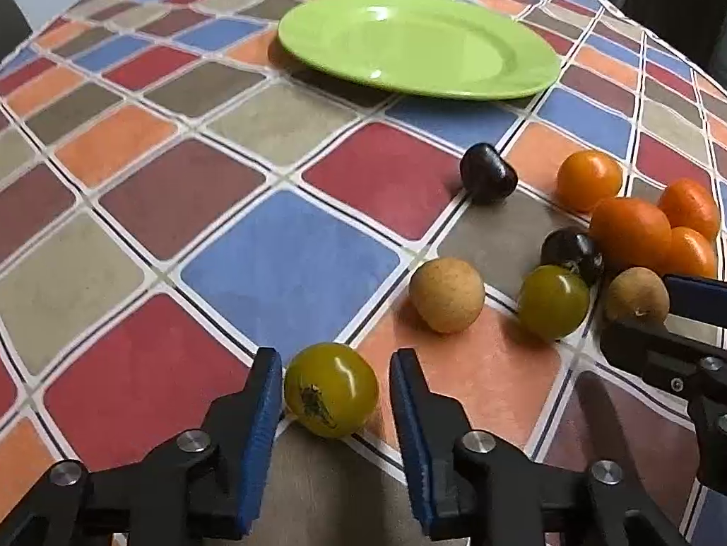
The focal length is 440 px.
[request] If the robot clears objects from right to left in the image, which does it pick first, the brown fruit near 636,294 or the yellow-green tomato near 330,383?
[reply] the brown fruit
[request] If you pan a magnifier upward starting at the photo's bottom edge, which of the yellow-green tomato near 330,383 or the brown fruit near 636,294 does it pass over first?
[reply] the yellow-green tomato
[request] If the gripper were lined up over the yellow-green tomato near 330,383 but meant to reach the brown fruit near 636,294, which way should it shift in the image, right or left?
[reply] right
